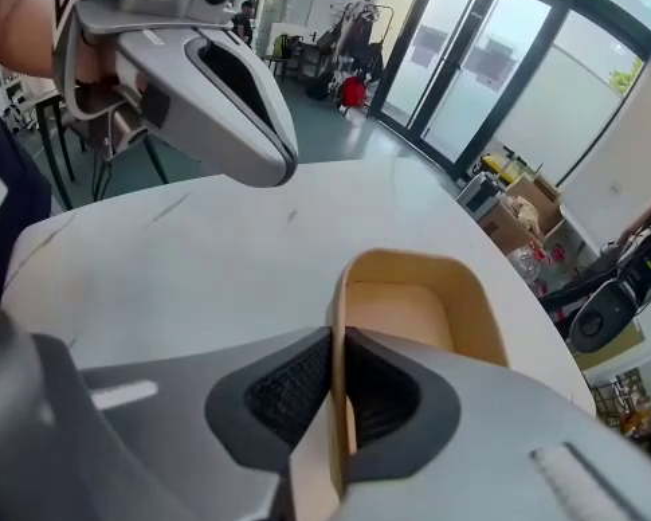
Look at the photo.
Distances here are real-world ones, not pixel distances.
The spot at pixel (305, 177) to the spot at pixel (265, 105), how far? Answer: about 18.8 cm
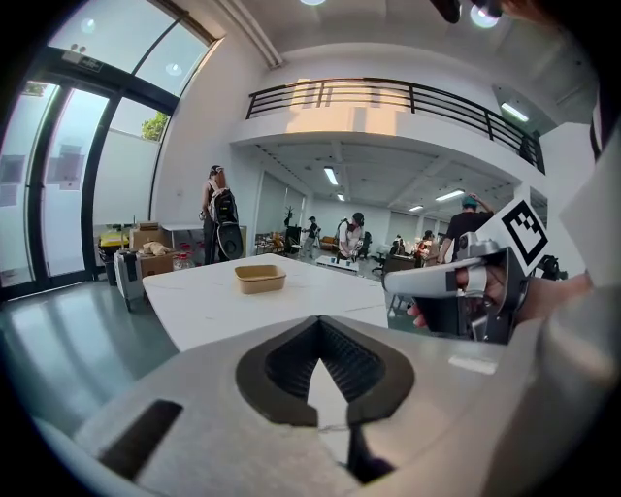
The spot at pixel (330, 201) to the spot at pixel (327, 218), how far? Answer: about 62.7 cm
